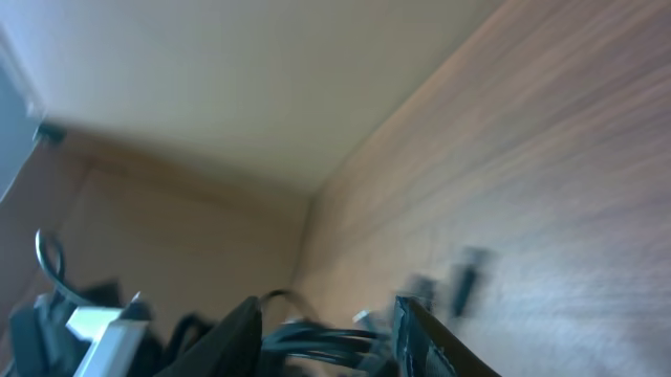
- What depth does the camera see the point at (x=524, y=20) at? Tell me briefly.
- From the viewpoint of this photo, the point at (x=524, y=20) is 39 centimetres away.
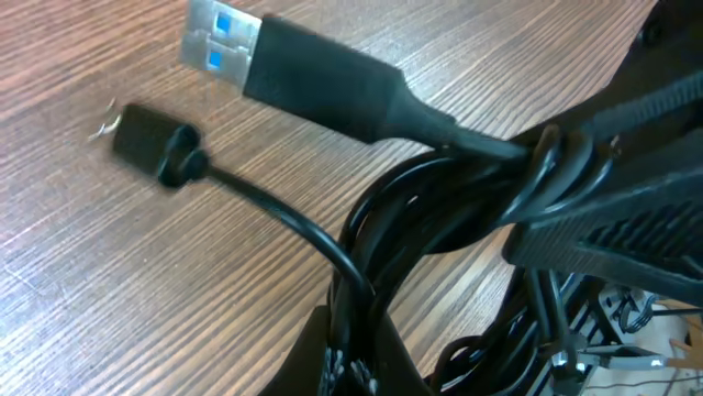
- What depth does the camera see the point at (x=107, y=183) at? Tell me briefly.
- From the viewpoint of this photo, the point at (x=107, y=183) is 18 centimetres away.
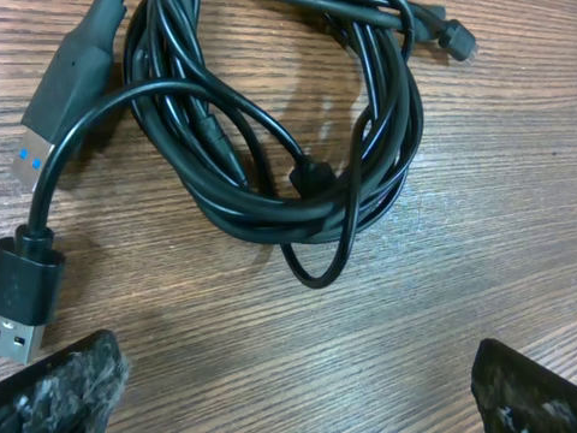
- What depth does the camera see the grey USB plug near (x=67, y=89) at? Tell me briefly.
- From the viewpoint of this photo, the grey USB plug near (x=67, y=89) is 9 centimetres away.
